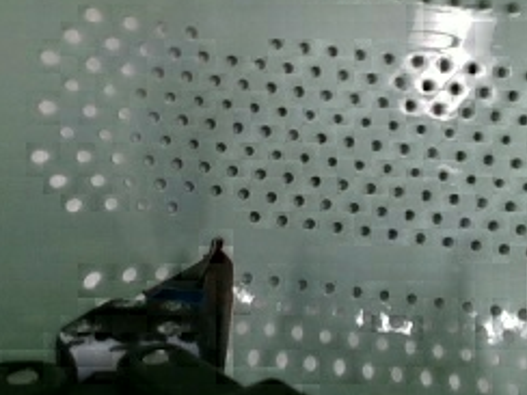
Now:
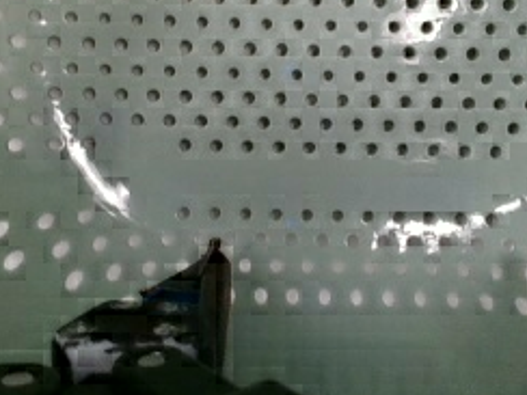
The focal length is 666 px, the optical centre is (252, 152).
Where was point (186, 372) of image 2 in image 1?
on the gripper
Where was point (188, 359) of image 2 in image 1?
on the gripper
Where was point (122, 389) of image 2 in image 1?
on the gripper
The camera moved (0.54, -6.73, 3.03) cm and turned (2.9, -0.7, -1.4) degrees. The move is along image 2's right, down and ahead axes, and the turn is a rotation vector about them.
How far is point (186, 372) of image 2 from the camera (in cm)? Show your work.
Same point in image 1: it moves with the camera, so can't triangulate
Depth ≈ 10.0 cm
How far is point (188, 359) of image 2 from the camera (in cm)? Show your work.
Same point in image 1: it moves with the camera, so can't triangulate
Depth ≈ 10.4 cm
